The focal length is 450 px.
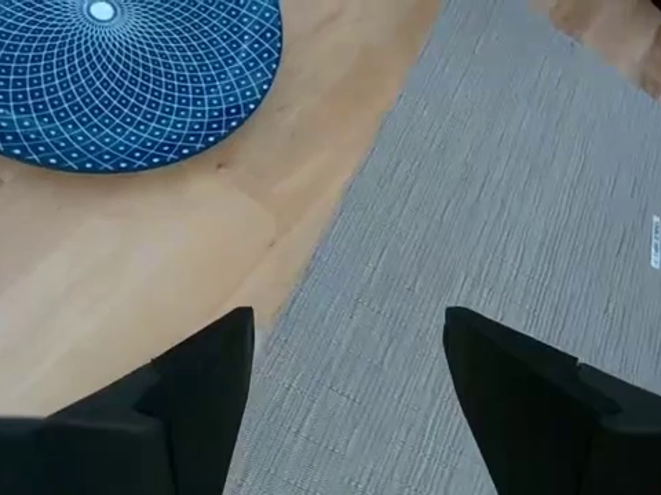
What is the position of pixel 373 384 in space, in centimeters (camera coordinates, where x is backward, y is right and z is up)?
(-27.2, 2.6, -8.3)

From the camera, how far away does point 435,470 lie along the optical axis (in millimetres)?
271

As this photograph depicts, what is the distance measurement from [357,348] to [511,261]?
0.139m

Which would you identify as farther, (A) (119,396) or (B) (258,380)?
(B) (258,380)

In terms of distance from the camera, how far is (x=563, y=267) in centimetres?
34.6

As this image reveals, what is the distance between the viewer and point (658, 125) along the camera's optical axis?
1.418 feet

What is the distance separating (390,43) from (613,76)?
0.770ft

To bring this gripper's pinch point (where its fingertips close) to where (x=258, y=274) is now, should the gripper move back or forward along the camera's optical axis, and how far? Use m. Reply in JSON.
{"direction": "forward", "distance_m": 0.157}

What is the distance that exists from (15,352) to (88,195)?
9.0cm

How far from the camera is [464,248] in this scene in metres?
0.321

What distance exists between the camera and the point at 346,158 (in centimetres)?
30.9

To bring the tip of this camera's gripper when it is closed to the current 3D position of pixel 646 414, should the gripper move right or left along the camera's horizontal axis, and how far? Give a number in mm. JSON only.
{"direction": "right", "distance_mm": 36}

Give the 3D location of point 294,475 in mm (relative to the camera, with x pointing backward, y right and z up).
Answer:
(-243, -20, -126)

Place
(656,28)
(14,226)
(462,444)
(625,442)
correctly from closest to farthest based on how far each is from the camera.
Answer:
1. (625,442)
2. (14,226)
3. (462,444)
4. (656,28)

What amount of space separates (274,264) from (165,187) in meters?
0.080

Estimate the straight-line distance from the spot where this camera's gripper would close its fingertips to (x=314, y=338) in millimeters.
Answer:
162

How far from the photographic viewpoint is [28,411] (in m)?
0.210

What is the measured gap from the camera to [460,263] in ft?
1.038

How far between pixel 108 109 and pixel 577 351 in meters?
0.354

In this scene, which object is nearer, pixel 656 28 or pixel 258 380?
pixel 258 380

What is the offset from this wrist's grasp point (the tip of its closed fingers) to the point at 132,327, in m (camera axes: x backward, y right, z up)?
(-0.126, -0.112, -0.024)

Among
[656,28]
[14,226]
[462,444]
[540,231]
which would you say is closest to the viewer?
[14,226]

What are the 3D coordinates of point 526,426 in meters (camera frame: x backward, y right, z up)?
(-0.075, 0.033, -0.030)

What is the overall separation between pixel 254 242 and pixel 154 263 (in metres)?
0.059

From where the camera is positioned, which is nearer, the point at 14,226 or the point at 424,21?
the point at 14,226

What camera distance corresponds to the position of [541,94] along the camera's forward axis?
0.392 metres

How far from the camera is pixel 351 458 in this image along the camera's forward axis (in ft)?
0.839
